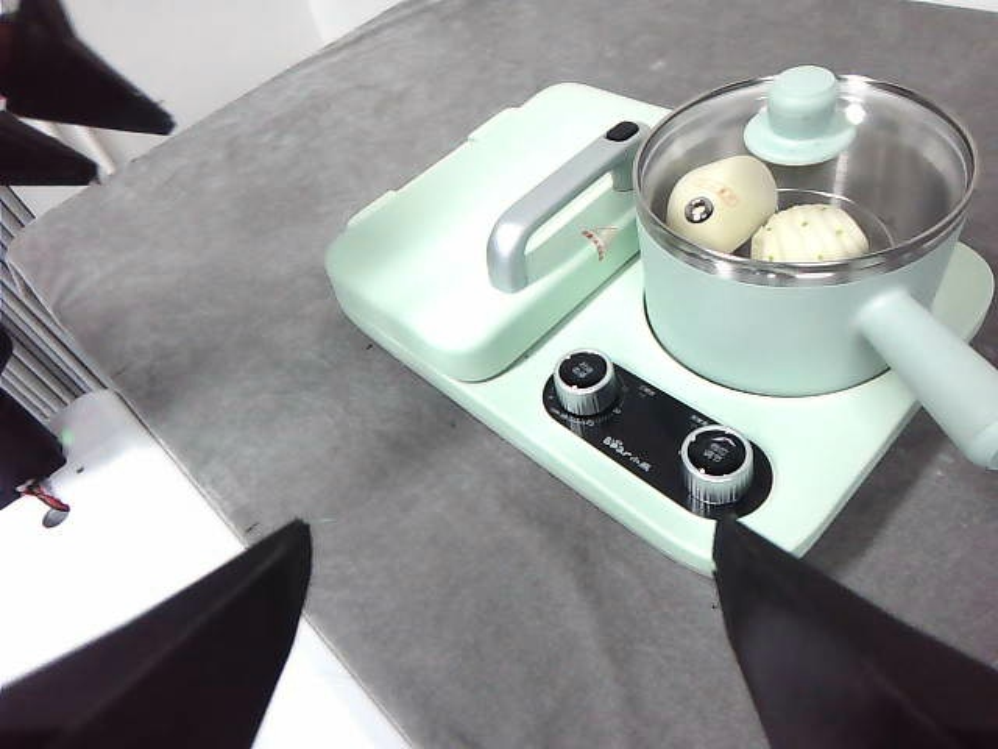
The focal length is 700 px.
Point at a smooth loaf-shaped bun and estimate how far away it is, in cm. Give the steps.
Pixel: (722, 202)
Edge pixels: (691, 172), (753, 230)
Span in the image = sqrt((753 - 691)^2 + (230 - 172)^2) = 85 px
Actual span: about 4.5 cm
Distance = focal length * actual span / span in the image = 700 * 4.5 / 85 = 37.1 cm
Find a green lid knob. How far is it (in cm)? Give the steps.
Pixel: (802, 128)
Edge pixels: (778, 75), (810, 164)
Span in the image = sqrt((810 - 778)^2 + (164 - 75)^2) = 95 px
Actual span: about 4.2 cm
Distance = focal length * actual span / span in the image = 700 * 4.2 / 95 = 30.9 cm
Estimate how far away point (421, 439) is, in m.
0.463
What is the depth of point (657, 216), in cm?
36.3
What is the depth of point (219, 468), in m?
0.481
